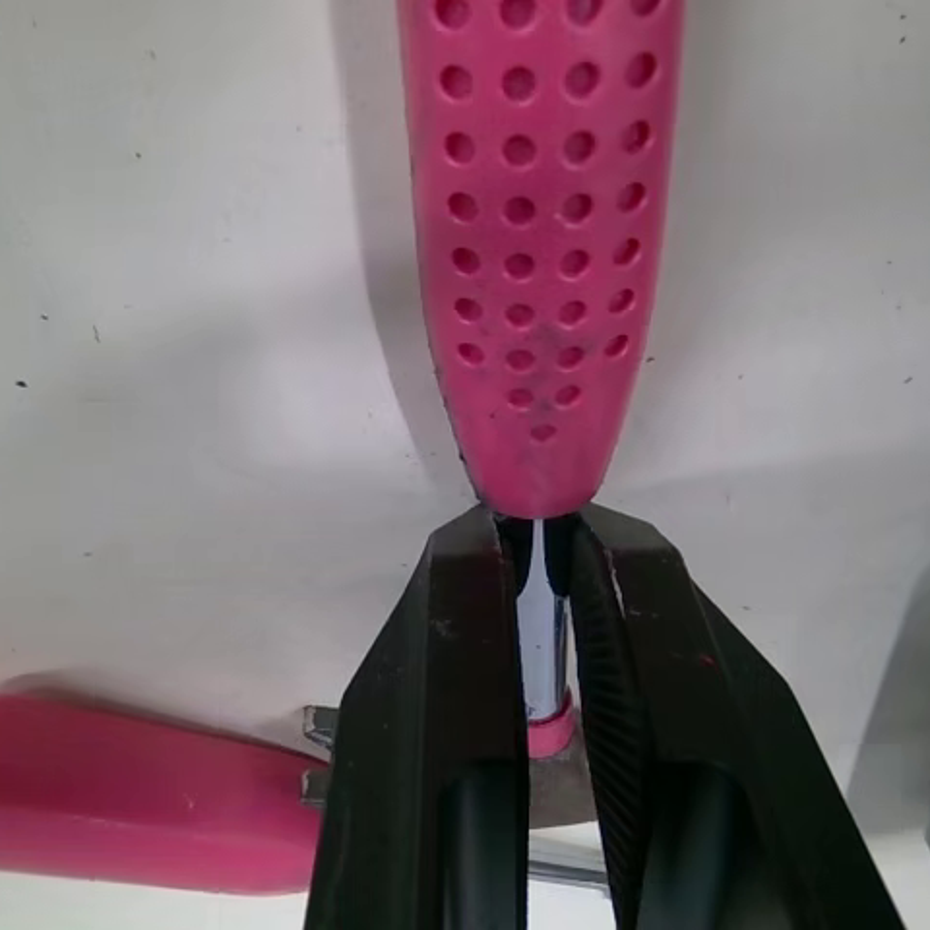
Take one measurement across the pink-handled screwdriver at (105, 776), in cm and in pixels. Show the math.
Real span: about 2.5 cm
Edges: (95, 881), (112, 705)
Span in pixels = sqrt((112 - 95)^2 + (881 - 705)^2) = 177 px
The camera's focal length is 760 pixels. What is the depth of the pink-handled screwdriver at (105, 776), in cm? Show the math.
Distance = focal length * real span / span in pixels = 760 * 2.5 / 177 = 10.7 cm
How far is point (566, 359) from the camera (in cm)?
7.4
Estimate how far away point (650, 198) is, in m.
0.065
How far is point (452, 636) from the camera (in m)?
0.068
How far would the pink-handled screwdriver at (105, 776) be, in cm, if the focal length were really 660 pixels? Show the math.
Distance = focal length * real span / span in pixels = 660 * 2.5 / 177 = 9.3 cm
